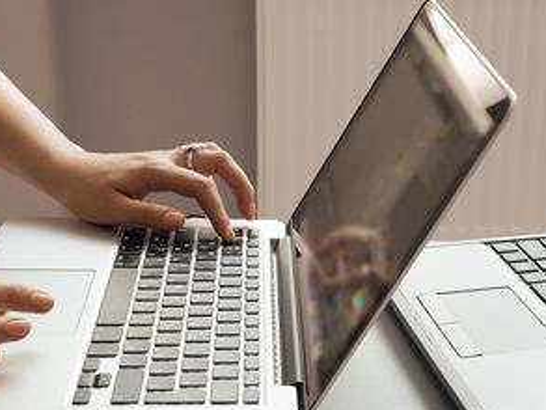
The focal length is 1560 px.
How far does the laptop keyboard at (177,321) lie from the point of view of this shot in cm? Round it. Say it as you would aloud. one hundred five centimetres
